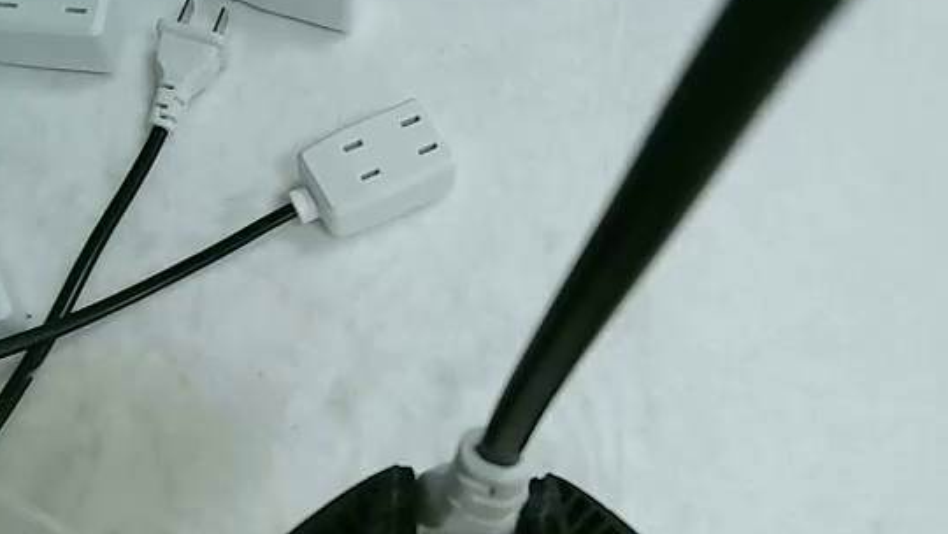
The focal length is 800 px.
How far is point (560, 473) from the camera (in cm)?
25.9
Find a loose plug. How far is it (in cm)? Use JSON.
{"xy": [188, 53], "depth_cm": 27.2}
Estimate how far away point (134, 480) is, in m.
0.241
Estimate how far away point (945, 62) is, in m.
0.339
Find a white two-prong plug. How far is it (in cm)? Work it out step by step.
Location: (473, 522)
Edges: (420, 503), (520, 510)
Apparent size = √((520 − 420)² + (510 − 503)²) = 100 px
True size ≈ 1.6 cm
Depth = focal length × true size ÷ apparent size = 800 × 1.6 ÷ 100 = 12.8 cm
